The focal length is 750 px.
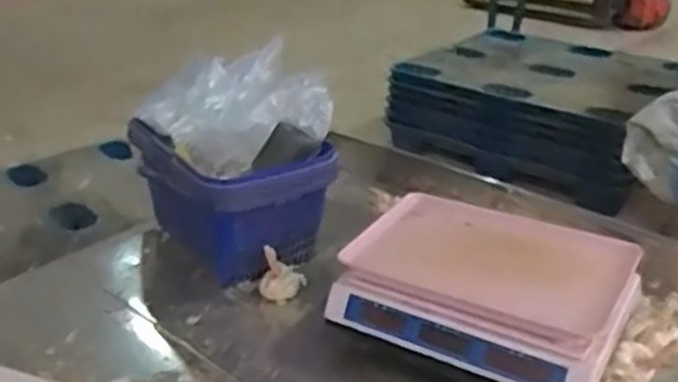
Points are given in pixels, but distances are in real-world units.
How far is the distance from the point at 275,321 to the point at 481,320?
34.0cm

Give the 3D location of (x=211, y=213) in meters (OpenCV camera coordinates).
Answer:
(-0.183, 0.033, 1.060)

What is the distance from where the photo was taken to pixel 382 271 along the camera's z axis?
97.7cm

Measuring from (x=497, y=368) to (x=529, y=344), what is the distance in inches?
1.88

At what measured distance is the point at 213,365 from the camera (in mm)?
977

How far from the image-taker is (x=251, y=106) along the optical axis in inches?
46.73

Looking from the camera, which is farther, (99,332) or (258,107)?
(258,107)

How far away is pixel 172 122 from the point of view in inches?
49.94

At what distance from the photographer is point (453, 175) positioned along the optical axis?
1.433 metres

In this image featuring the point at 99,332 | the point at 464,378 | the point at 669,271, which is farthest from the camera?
the point at 669,271

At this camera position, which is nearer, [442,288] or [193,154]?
[442,288]

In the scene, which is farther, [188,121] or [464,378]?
[188,121]

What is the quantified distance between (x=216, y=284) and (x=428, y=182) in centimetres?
49.1

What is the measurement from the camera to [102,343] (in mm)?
1018

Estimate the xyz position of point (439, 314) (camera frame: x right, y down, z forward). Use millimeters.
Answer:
(123, 151, 929)

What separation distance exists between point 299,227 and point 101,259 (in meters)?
0.325

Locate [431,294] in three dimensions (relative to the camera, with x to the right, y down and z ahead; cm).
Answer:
(11.5, 13.0, 94.7)

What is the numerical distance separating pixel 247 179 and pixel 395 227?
0.221 meters

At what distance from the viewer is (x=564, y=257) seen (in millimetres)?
986

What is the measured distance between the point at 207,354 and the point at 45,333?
9.29 inches

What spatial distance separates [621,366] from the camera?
93.0 cm

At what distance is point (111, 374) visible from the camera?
37.38 inches

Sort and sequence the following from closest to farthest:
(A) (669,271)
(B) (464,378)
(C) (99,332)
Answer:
(B) (464,378) → (C) (99,332) → (A) (669,271)
